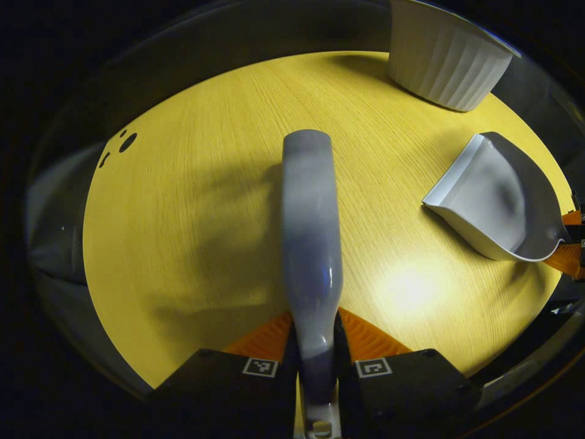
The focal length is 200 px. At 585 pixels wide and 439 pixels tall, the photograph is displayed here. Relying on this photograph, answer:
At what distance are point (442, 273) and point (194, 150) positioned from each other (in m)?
0.301

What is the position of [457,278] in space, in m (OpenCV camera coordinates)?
(0.143, 0.060, 0.119)

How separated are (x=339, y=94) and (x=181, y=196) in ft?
0.786

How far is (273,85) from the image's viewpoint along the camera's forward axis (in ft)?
0.755

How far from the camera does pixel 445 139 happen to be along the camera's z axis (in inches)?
6.42

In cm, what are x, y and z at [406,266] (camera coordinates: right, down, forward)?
(8.9, 4.3, 13.2)

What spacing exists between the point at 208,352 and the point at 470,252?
0.721ft

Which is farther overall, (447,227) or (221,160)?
(221,160)

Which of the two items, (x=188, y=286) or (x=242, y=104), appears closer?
(x=188, y=286)

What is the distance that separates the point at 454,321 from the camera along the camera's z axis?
106 mm

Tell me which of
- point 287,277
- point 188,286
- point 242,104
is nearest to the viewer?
point 287,277

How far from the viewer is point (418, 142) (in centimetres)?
16.5

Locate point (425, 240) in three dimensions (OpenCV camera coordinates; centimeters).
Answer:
(11.1, 2.0, 13.5)

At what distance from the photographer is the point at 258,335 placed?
95mm

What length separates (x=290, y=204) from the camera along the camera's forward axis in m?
0.119

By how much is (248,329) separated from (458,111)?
0.426m

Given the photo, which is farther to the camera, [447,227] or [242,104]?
[242,104]

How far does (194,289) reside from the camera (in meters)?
0.154

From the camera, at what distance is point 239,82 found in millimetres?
251

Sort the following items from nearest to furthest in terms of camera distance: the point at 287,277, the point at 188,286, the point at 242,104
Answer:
the point at 287,277 < the point at 188,286 < the point at 242,104

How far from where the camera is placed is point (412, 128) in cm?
17.2

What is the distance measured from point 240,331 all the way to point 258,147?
0.649 ft

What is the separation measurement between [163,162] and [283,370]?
0.280 meters
